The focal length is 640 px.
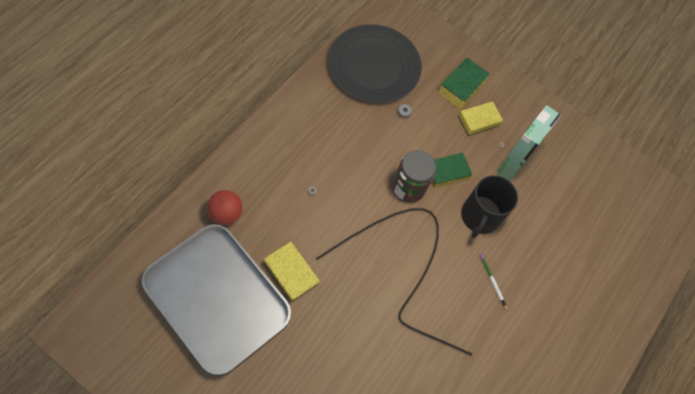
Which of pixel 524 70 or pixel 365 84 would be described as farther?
pixel 524 70

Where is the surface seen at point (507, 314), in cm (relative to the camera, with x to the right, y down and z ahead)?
(33.8, 24.8, 133.9)

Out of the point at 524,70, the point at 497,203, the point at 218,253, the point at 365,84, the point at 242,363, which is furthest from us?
the point at 524,70

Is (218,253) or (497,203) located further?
(497,203)

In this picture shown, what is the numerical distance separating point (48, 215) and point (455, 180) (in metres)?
1.386

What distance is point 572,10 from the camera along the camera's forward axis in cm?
267.9

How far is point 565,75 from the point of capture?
2.537 m

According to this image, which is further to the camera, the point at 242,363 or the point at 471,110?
the point at 471,110

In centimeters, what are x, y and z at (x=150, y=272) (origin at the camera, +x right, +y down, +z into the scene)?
(-40.0, 15.2, 128.9)

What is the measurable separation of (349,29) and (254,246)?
1.969 feet

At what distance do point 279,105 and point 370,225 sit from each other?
359mm

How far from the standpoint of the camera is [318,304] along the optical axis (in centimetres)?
130.4

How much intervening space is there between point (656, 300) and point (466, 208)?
46.3 cm

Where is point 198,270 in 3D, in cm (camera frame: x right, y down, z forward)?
(-30.5, 15.0, 130.4)

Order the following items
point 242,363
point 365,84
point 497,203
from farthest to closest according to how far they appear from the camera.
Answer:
point 365,84
point 497,203
point 242,363

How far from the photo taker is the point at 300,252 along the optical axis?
134.6 centimetres

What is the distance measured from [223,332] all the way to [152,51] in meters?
1.465

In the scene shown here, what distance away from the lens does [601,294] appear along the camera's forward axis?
1.380m

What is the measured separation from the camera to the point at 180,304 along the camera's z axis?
4.172ft

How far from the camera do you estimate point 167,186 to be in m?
2.166

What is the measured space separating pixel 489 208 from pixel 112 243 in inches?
49.72

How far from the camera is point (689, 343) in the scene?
7.019 feet

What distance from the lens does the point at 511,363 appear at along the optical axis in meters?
1.298
